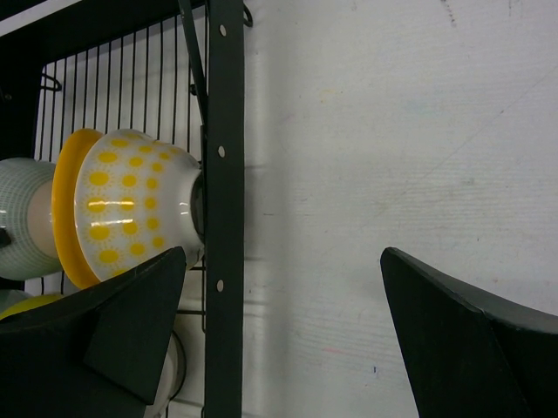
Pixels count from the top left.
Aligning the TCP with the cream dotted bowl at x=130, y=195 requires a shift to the left.
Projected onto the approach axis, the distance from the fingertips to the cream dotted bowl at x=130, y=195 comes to 0.056 m.
